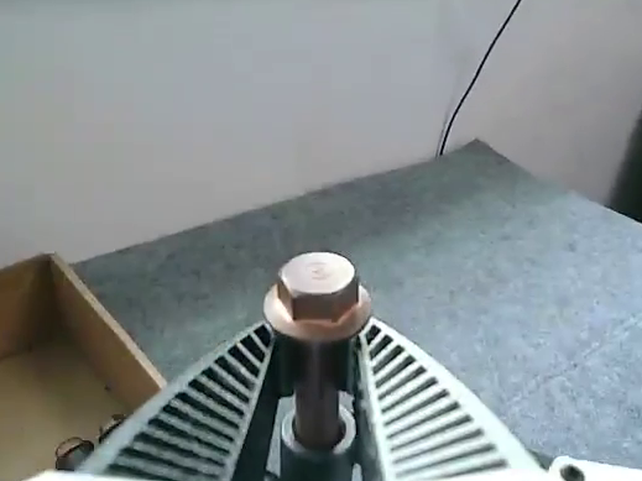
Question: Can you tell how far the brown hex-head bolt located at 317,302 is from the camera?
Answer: I'd say 10.5 centimeters.

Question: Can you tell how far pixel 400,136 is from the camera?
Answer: I'd say 52.5 centimeters.

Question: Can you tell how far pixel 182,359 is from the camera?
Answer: I'd say 31.1 centimeters.

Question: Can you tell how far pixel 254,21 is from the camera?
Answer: I'd say 37.8 centimeters.

